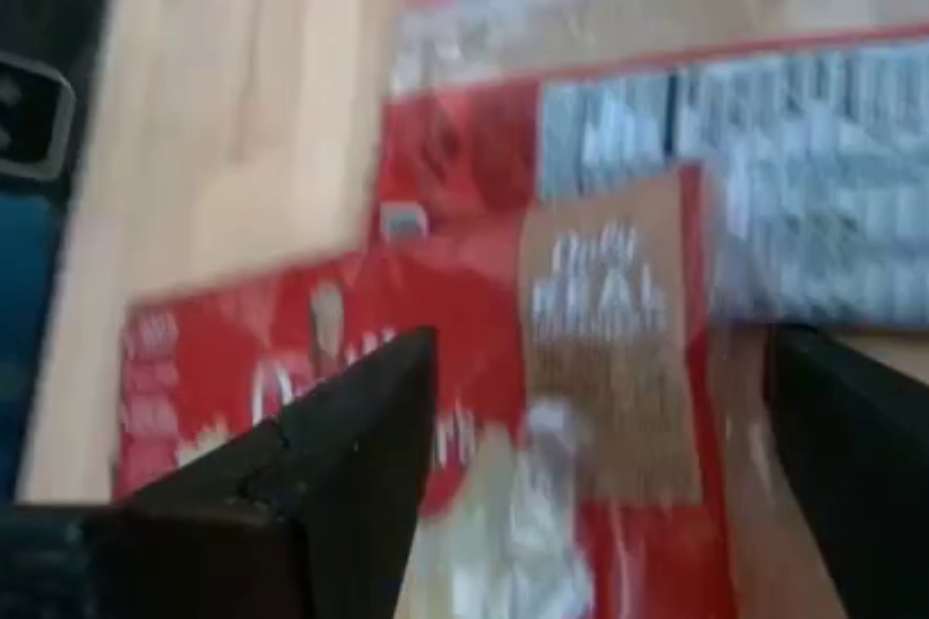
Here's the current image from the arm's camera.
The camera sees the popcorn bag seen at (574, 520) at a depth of 108 millimetres.
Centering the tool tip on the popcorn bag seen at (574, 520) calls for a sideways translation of 4 millimetres left.
